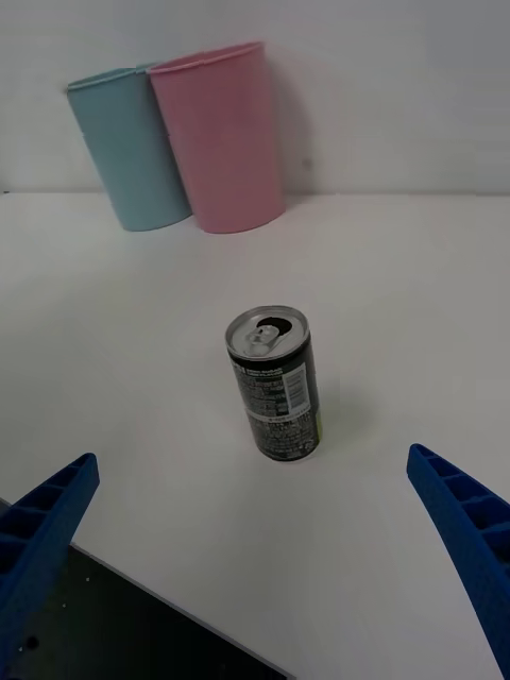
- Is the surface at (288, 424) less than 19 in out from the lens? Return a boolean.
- true
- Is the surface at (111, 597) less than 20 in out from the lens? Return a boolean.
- true
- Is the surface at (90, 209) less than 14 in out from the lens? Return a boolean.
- false
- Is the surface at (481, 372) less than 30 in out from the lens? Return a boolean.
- true
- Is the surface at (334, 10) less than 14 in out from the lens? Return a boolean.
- false
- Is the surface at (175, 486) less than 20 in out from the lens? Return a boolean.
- true
